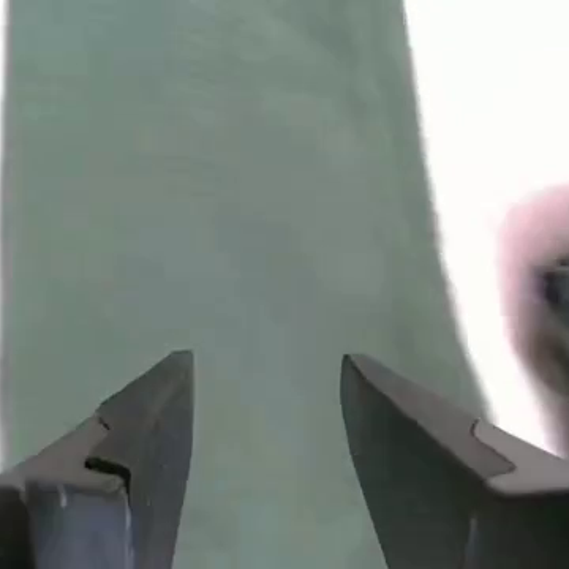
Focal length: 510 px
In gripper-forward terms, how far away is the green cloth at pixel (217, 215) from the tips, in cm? 12.1cm.
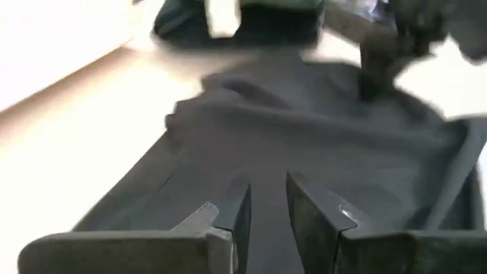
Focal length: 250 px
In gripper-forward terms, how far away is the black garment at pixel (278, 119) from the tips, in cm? 16.3cm.
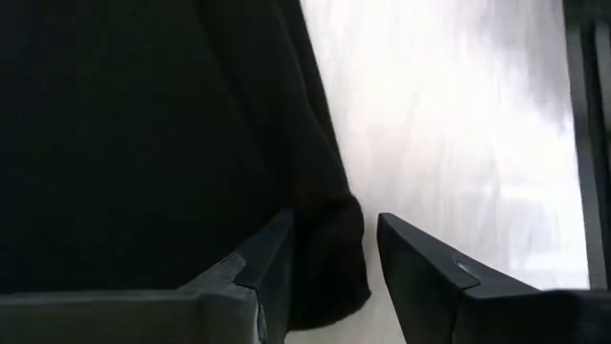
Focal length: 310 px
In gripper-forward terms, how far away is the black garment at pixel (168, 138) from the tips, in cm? 1.2cm.
